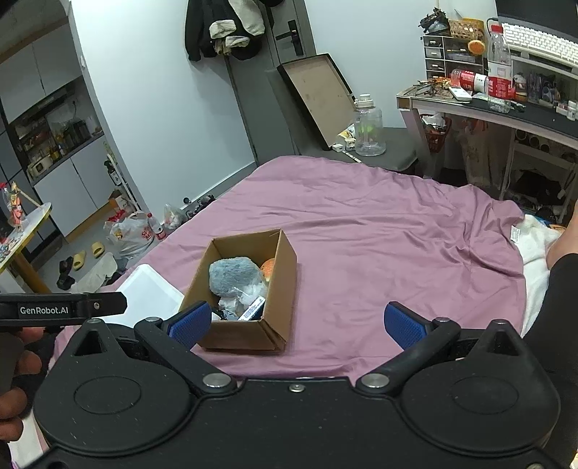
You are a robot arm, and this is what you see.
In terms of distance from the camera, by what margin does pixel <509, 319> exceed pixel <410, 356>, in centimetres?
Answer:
26.6cm
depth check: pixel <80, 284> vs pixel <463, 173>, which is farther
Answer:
pixel <80, 284>
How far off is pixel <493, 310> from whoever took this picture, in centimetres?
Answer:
35.1cm
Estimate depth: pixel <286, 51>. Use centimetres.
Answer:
119.5cm
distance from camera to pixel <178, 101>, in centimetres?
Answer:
140.0cm
